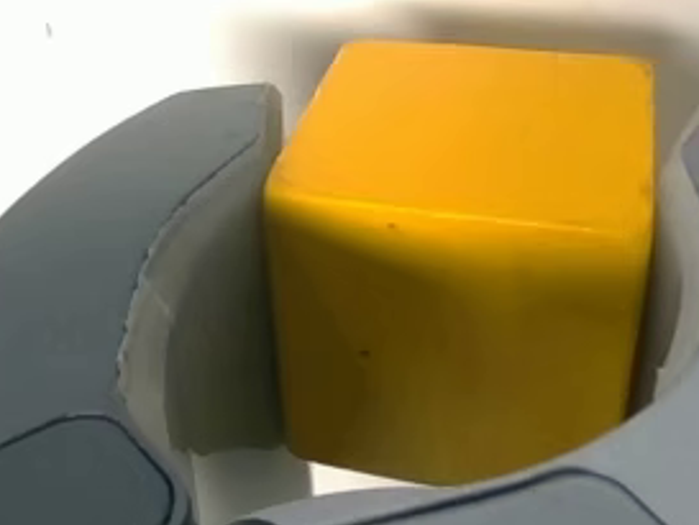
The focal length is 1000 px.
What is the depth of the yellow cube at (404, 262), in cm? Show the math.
Real size ~ 3.9 cm
Endpoints: (264, 257), (648, 272)
Size in pixels = sqrt((648 - 264)**2 + (272 - 257)**2) = 384 px
Depth = focal length * real size / size in pixels = 1000 * 3.9 / 384 = 10.2 cm
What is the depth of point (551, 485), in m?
0.062
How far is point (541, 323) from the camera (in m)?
0.101
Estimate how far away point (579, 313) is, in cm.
9.9
